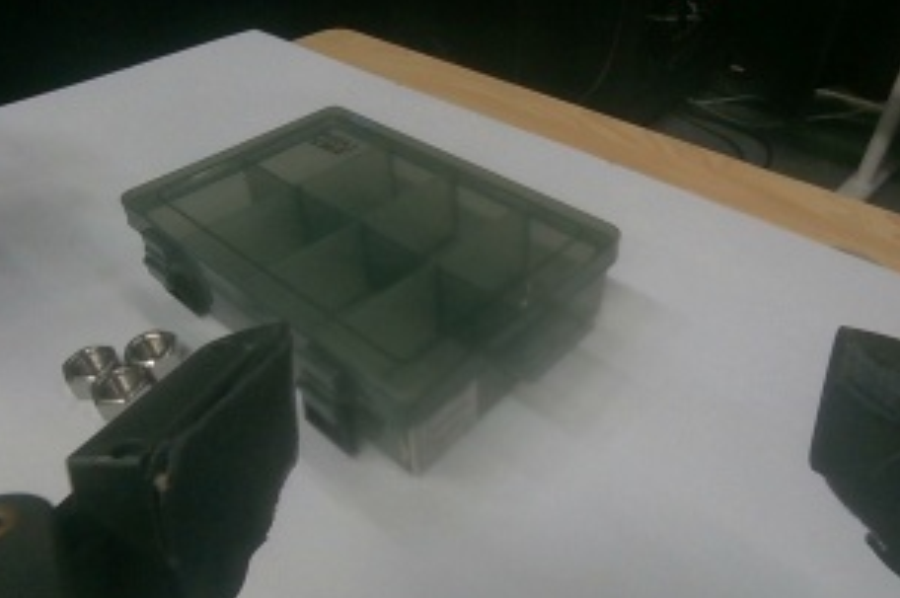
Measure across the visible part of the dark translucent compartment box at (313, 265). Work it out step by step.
True size ≈ 21.5 cm
Endpoints: (136, 189), (547, 366)
Size in the image = √((547 - 136)² + (366 - 189)²) = 447 px
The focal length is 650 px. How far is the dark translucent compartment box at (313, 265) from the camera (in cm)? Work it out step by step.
Depth = focal length × true size / size in the image = 650 × 21.5 / 447 = 31.3 cm
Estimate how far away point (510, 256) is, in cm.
27.9
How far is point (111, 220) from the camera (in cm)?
37.1
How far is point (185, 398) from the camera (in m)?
0.070
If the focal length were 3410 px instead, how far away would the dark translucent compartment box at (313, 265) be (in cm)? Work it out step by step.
Depth = focal length × true size / size in the image = 3410 × 21.5 / 447 = 164.0 cm
